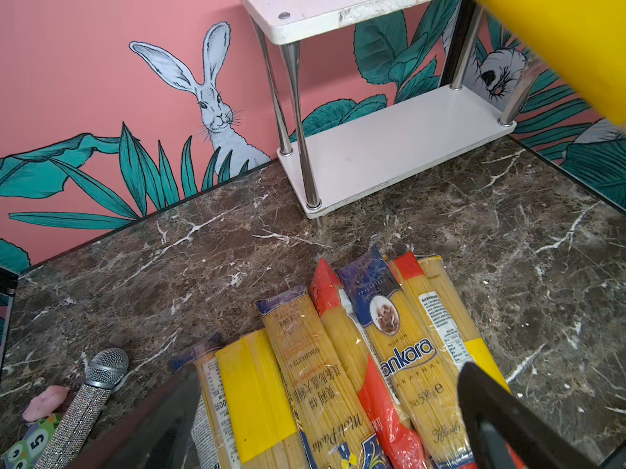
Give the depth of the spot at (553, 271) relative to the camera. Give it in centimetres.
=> 43.6 centimetres.
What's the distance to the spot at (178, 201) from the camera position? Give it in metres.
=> 0.659 metres.
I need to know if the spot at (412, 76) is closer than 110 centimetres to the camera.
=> Yes.
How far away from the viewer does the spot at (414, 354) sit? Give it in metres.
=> 0.341 metres.
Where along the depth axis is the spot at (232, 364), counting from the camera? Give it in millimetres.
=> 399 millimetres.
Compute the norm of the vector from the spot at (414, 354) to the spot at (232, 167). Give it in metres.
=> 0.562 metres.
